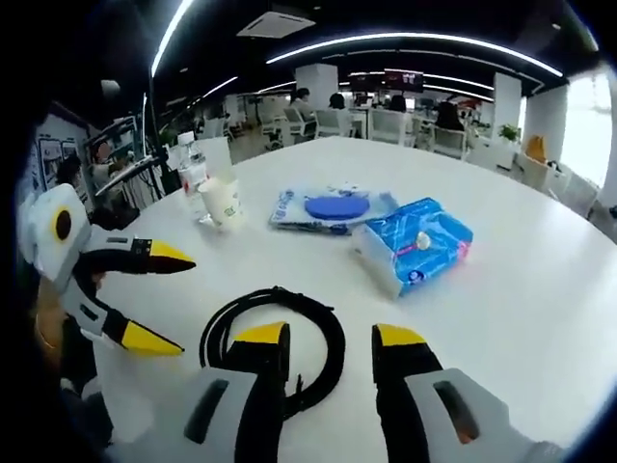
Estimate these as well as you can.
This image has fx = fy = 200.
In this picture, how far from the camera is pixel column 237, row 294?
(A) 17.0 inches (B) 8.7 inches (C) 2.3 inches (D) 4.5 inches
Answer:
B
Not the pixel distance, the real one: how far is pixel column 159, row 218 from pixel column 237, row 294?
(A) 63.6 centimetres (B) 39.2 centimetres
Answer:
B
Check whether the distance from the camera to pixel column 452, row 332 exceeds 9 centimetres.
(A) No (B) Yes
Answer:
B
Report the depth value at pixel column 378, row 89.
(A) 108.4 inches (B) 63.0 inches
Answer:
A
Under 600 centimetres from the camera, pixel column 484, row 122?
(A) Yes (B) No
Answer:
A
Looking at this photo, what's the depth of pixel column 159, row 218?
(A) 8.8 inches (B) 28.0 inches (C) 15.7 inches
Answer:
C
